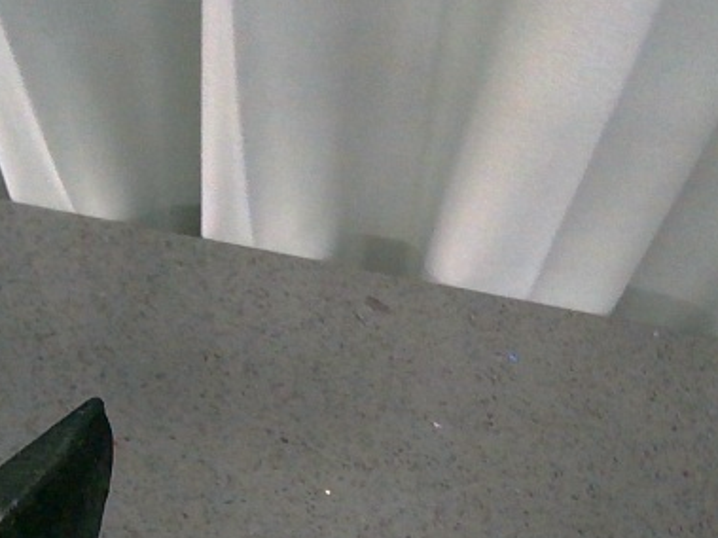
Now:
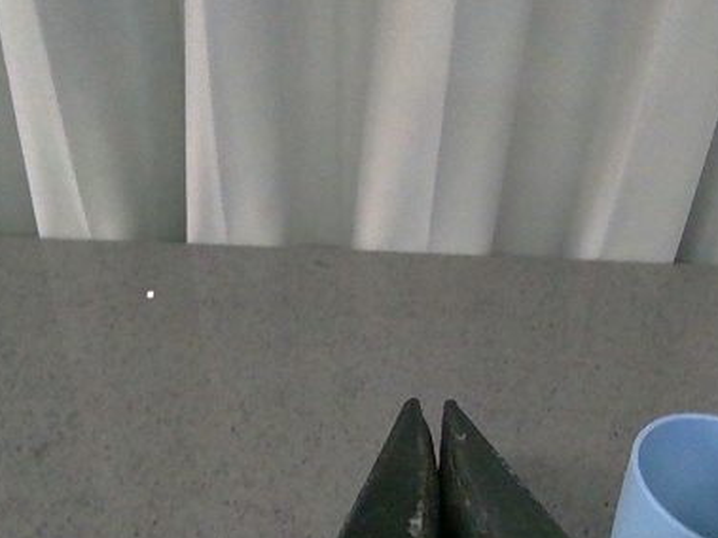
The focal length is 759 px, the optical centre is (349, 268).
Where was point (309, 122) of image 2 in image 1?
[386, 112]
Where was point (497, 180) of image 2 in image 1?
[650, 238]
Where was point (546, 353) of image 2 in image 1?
[673, 536]
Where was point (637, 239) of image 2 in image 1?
out of view
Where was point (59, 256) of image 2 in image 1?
[27, 239]
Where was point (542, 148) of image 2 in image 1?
out of view
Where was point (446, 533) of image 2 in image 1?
on the gripper
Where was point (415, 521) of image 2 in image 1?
on the gripper
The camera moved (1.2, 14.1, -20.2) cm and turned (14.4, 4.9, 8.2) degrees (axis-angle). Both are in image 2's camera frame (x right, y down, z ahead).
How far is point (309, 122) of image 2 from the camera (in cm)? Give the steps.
In image 1: (386, 112)
Lens distortion: small
Corrected for the turn = (386, 112) rotated by (-14.4, -4.9, -8.2) degrees = (312, 305)
Shift in y = 305 - 122 = 183 px
Pixels from centre = 305 - 268 = 37 px
Depth = (focal length * move down - pixels from centre * move ahead) / shift = (759 * 14.1 - 37 * (-20.2)) / 183 = (10701.9 - (-747.4)) / 183 = 11449.3 / 183 = 62.6 cm
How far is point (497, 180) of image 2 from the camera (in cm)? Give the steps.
In image 1: (650, 238)
Lens distortion: small
Corrected for the turn = (650, 238) rotated by (-14.4, -4.9, -8.2) degrees = (587, 391)
Shift in y = 391 - 180 = 211 px
Pixels from centre = 391 - 268 = 123 px
Depth = (focal length * move down - pixels from centre * move ahead) / shift = (759 * 14.1 - 123 * (-20.2)) / 211 = (10701.9 - (-2484.6)) / 211 = 13186.5 / 211 = 62.5 cm
